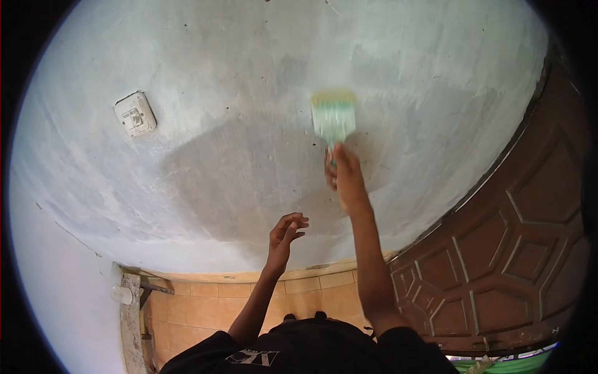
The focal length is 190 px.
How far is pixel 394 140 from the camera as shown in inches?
14.69

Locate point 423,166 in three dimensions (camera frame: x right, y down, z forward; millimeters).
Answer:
(345, -79, 469)

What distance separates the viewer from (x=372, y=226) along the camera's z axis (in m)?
0.331

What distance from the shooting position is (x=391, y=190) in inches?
21.57

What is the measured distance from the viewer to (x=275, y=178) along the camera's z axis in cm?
43.7

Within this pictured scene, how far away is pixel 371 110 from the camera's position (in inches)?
12.14

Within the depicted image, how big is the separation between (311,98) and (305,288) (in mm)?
1505

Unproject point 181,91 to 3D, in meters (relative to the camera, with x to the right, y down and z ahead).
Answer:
(-0.185, -0.155, 0.216)

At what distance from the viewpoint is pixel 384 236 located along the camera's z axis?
2.907ft

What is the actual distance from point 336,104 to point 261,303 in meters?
0.448

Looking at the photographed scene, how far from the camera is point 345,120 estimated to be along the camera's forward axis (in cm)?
29.5

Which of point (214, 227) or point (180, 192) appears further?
point (214, 227)

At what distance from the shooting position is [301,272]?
4.291ft

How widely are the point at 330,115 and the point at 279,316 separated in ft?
5.038

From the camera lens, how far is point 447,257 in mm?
770

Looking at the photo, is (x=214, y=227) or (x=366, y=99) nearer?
(x=366, y=99)

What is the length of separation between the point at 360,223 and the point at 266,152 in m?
0.222

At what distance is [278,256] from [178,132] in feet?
1.059

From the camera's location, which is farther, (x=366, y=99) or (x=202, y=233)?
(x=202, y=233)

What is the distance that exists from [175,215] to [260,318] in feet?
1.272

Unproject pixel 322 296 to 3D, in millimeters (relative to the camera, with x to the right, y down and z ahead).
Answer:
(160, 850, 1430)

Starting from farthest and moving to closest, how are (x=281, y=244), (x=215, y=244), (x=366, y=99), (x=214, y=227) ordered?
1. (x=215, y=244)
2. (x=214, y=227)
3. (x=281, y=244)
4. (x=366, y=99)

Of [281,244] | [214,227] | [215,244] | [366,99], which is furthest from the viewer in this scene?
[215,244]
